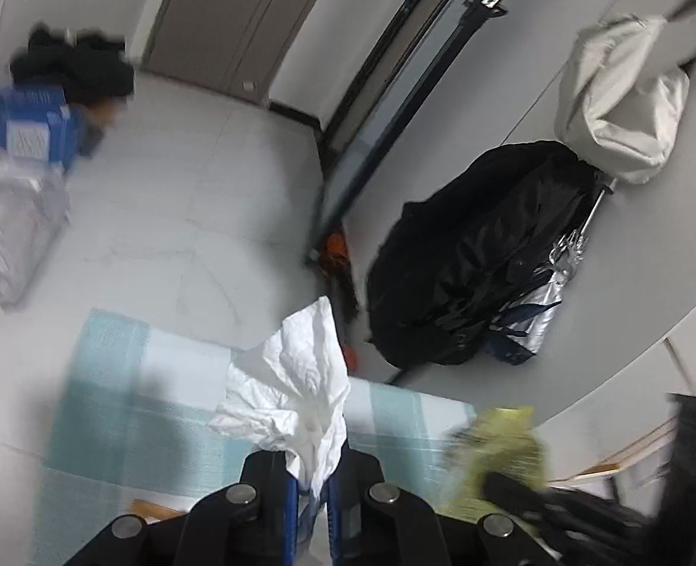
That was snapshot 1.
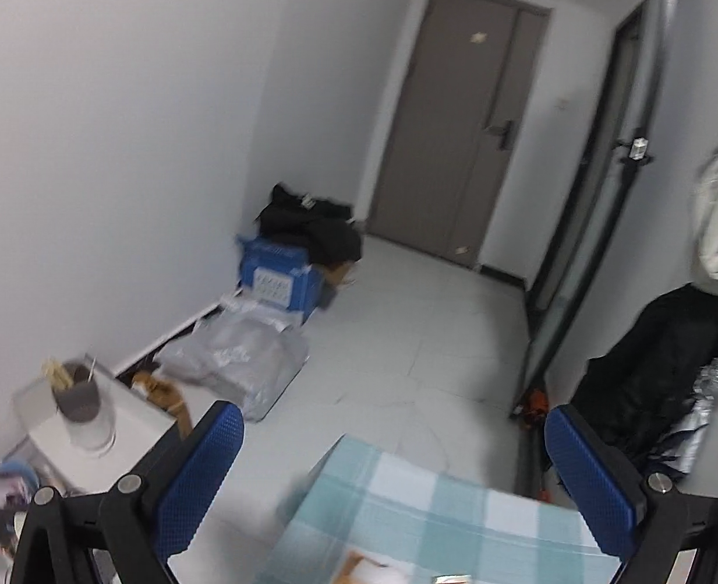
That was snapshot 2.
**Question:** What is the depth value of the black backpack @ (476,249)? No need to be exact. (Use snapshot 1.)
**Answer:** 49 cm.

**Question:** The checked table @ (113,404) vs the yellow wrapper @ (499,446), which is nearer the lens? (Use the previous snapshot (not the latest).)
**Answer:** The yellow wrapper.

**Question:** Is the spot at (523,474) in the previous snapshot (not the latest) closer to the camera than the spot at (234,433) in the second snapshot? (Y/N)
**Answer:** N.

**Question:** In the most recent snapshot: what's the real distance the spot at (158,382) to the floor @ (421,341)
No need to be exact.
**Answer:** 105 cm.

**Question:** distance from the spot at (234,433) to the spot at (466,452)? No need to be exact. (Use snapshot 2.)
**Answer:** 104 cm.

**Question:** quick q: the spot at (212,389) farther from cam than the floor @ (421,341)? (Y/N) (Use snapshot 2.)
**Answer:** N.

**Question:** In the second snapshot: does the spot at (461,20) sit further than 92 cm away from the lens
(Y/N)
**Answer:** Y.

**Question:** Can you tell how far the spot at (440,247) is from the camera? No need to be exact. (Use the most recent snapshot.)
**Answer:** 253 cm.

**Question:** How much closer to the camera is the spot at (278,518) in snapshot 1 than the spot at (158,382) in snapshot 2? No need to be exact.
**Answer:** 78 cm.

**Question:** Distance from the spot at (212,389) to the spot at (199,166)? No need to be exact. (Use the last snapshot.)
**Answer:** 65 cm.

